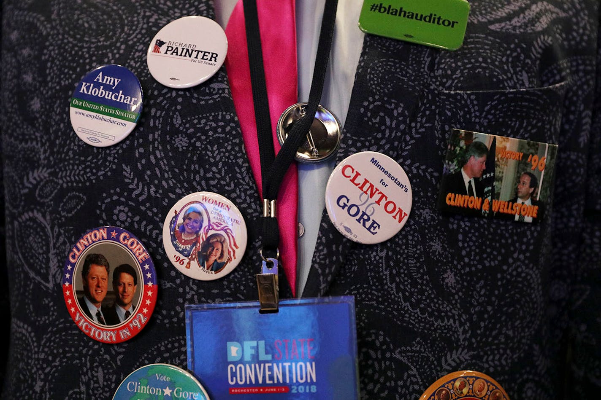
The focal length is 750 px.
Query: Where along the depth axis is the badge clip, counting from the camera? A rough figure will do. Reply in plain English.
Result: 486 millimetres or so.
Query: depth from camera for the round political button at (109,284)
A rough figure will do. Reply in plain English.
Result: The round political button at (109,284) sits about 505 millimetres away.
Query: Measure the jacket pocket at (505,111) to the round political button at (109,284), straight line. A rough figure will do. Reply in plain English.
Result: Roughly 296 millimetres in a straight line.
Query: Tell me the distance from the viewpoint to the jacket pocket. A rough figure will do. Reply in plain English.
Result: Around 526 millimetres.
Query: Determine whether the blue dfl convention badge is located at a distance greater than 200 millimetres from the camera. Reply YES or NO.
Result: YES
